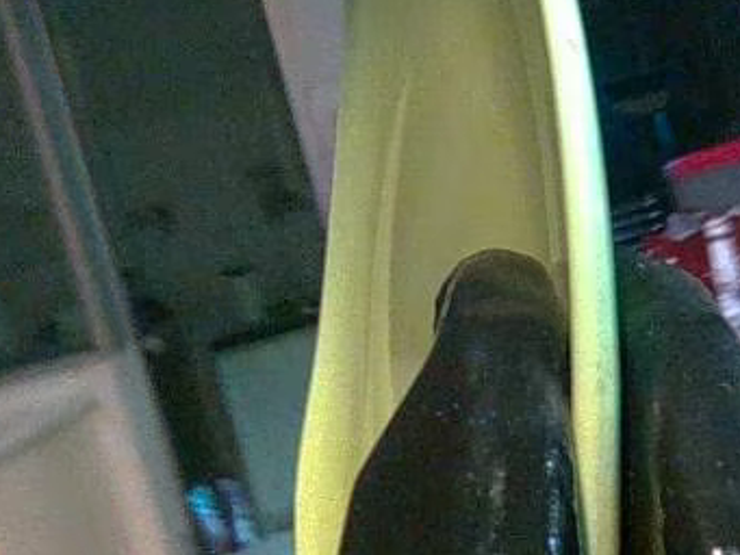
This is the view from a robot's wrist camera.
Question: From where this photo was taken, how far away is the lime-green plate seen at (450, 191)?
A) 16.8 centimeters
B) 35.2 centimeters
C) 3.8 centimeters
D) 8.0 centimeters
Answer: A) 16.8 centimeters

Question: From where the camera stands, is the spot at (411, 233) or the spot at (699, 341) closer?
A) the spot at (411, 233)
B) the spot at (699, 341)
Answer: B) the spot at (699, 341)

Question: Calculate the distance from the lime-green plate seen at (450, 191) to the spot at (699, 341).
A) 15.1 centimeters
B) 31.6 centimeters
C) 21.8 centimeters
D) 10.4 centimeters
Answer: D) 10.4 centimeters

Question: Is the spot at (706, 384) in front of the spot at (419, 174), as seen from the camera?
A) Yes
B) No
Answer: A) Yes

